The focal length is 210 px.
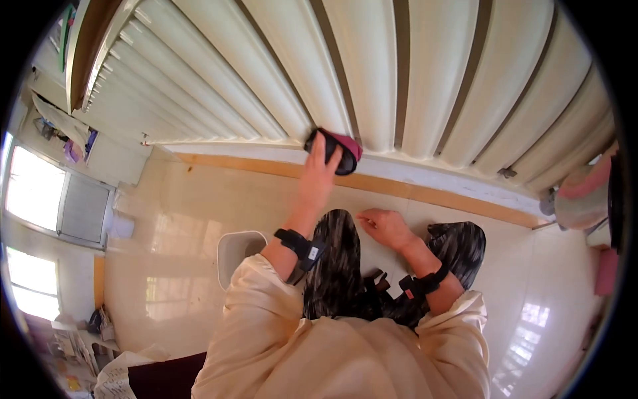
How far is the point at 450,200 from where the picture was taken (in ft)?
2.306

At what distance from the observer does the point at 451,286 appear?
0.293m

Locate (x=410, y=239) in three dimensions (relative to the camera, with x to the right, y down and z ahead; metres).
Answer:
(0.189, 0.073, 0.359)

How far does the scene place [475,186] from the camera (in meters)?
0.517

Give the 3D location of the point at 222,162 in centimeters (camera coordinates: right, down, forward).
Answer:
(-49.5, -21.8, 103.9)

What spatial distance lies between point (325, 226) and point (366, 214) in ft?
0.626

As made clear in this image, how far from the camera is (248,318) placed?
27.3 centimetres

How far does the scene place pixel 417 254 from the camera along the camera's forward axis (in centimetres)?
34.2

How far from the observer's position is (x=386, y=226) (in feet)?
1.235

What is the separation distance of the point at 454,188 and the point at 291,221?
556 millimetres

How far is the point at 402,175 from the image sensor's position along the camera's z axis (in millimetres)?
654

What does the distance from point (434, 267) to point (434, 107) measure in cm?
27.8

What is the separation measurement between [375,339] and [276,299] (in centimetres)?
19.1

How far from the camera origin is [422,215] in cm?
82.2

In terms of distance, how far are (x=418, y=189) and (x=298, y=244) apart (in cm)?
59.3

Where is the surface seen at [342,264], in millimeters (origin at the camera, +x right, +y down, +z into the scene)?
(82, 170, 535)

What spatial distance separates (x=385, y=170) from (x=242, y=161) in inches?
26.17

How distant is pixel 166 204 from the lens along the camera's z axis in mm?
1617
